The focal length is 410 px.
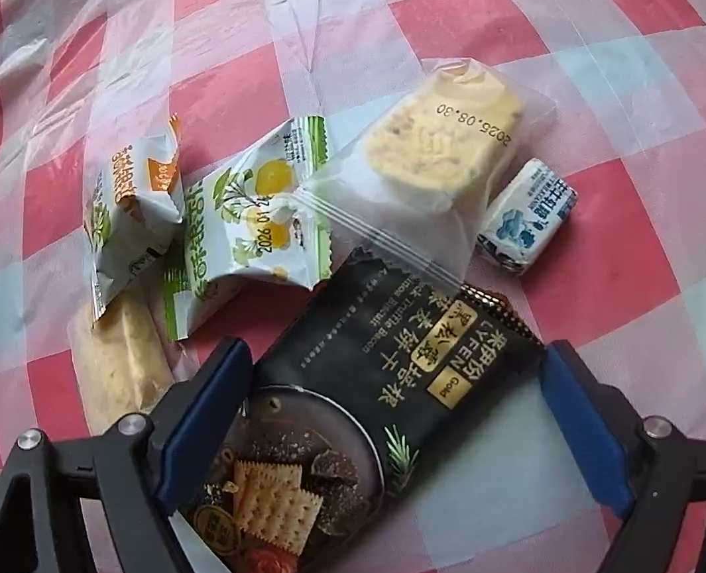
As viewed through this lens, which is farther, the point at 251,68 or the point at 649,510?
the point at 251,68

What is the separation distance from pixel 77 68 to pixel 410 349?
262mm

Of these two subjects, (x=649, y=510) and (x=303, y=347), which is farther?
(x=303, y=347)

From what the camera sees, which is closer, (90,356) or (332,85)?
(90,356)

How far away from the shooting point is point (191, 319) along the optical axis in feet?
0.431

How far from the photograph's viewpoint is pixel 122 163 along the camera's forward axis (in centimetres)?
12.7

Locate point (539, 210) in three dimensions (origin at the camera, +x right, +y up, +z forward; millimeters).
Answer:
(55, 22, 110)

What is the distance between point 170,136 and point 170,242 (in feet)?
0.144

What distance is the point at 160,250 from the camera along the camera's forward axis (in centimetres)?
13.6

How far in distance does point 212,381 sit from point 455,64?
122mm

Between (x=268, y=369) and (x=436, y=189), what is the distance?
0.231 feet

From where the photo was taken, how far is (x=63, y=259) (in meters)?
0.162

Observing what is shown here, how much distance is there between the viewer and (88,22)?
0.197m

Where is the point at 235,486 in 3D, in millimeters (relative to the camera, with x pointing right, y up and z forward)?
(-37, -62, 111)

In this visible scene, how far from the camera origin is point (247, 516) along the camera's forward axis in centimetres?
10.9

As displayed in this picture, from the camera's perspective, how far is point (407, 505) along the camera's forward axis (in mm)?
116

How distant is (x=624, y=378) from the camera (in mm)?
108

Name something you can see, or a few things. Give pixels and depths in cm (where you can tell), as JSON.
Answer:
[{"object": "small blue-and-white sweet", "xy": [526, 216], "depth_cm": 11.1}, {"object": "clear-wrapped yellow pastry", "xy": [437, 145]}]
